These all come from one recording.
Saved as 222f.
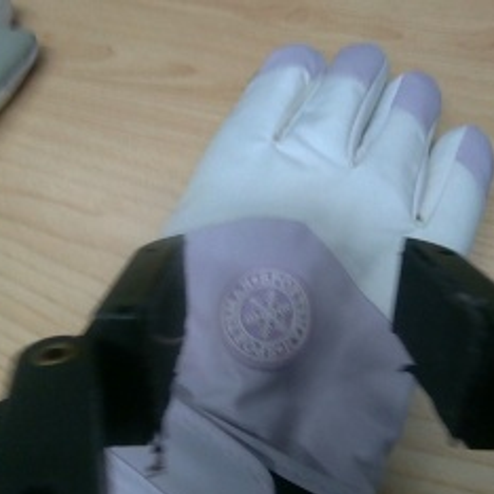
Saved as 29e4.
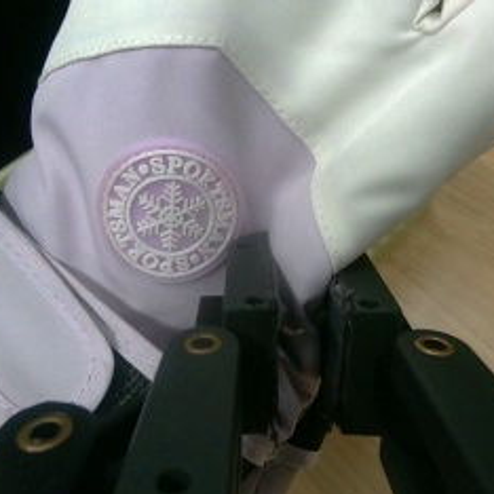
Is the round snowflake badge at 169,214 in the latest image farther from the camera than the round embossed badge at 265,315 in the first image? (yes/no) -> no
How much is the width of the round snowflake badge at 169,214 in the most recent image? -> 1.0 in
